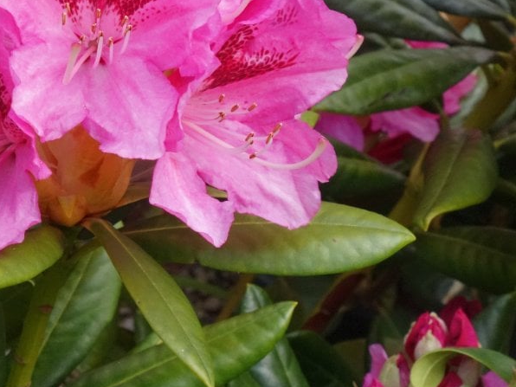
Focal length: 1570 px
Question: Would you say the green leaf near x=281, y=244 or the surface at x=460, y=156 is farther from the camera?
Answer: the surface at x=460, y=156

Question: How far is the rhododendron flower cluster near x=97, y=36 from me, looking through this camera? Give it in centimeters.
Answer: approx. 46.5 centimeters

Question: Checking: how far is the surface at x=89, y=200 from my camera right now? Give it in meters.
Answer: approx. 0.483 meters

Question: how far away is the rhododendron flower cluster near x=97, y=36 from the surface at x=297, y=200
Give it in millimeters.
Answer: approx. 81 millimeters

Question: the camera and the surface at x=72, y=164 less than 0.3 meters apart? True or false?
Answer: false

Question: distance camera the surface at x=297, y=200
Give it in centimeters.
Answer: approx. 48.0 centimeters

